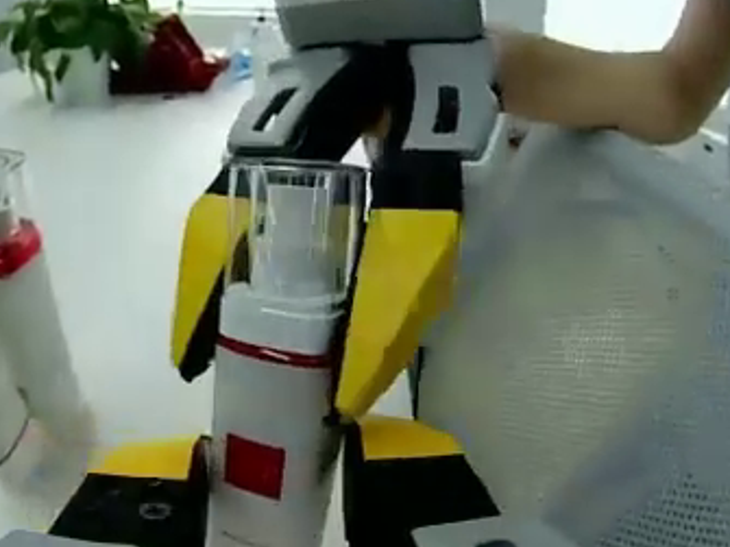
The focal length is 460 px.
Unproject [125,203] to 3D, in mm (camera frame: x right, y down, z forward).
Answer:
(-270, -76, 468)

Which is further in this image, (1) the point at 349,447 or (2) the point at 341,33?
(2) the point at 341,33

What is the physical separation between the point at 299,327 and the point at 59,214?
46.9cm

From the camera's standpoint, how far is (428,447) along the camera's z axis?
96 millimetres

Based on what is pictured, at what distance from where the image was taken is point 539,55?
9.44 inches

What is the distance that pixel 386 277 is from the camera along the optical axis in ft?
0.319

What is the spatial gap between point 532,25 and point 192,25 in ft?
6.167

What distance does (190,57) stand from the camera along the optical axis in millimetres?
918

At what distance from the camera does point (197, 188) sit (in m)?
0.529

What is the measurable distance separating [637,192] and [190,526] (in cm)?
27.3

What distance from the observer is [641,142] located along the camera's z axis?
0.254 m

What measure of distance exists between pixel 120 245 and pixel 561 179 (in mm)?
387

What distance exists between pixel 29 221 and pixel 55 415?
0.118m

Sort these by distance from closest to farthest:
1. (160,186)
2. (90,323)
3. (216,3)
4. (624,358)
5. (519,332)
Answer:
(624,358) → (519,332) → (90,323) → (160,186) → (216,3)

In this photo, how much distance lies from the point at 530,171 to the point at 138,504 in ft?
1.001

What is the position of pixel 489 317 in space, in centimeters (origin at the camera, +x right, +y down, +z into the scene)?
(8.2, 3.0, 29.6)

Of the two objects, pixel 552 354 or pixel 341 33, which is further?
pixel 552 354

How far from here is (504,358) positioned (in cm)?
27.1

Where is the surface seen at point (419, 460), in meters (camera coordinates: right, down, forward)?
(0.013, 0.039, 0.091)

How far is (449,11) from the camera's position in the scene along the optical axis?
138 mm

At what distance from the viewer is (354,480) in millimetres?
89

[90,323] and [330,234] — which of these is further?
[90,323]

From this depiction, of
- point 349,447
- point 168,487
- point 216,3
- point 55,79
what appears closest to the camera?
point 168,487
